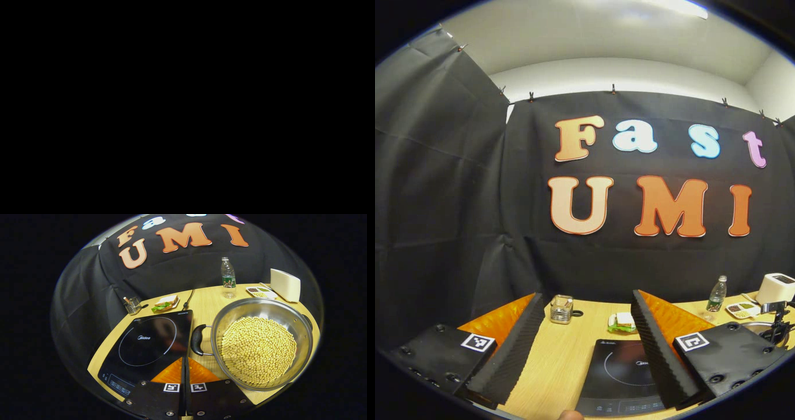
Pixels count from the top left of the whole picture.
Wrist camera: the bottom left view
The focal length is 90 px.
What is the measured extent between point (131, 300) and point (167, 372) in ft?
1.747

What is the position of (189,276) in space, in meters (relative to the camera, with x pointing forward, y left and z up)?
(0.616, -0.037, 0.359)

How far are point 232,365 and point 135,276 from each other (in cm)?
90.6

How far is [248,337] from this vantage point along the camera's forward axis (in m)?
0.186

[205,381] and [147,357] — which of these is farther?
[147,357]

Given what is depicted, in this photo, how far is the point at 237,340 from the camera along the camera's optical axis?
7.55 inches

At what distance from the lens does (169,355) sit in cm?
17.3

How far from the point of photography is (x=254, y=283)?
54.0 cm

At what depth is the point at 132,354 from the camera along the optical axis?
18.9 centimetres

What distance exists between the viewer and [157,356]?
0.175 metres

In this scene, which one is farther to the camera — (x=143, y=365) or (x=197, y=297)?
(x=197, y=297)

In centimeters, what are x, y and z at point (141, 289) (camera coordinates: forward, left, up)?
(73.0, 38.8, 31.5)

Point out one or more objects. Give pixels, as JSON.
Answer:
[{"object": "bean-filled steel pot", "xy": [262, 343]}]

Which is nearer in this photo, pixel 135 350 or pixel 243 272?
pixel 135 350

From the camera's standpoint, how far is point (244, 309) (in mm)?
230

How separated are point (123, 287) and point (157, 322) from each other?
0.785 m

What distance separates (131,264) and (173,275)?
1.377ft

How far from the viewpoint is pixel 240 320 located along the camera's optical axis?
235 mm
